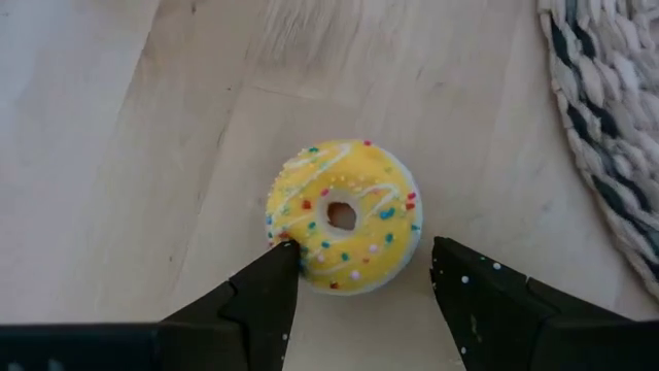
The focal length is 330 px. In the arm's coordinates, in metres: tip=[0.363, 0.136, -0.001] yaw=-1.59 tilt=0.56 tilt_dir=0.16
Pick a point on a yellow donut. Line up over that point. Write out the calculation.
Yellow donut: pixel (344, 171)
Spot straight below the gripper: (363, 247)
Gap right in the image ≈ -0.004 m
Gap up in the image ≈ 0.022 m
Image right, in the arm's axes = (cos(yaw), sin(yaw)) = (cos(-1.59), sin(-1.59)) = (-0.019, -1.000)
Image up, in the arm's axes = (-sin(yaw), cos(yaw)) = (1.000, -0.019)
Move = gap right × image right + gap up × image up = -0.004 × (-0.019, -1.000) + 0.022 × (1.000, -0.019) = (0.022, 0.004) m
New position = tip + move = (0.363, 0.136) + (0.022, 0.004) = (0.385, 0.140) m
Distance to move = √(0.022² + 0.004²) = 0.022 m
Already lined up (within 0.02 m)? 0.022 ≥ 0.02, so no
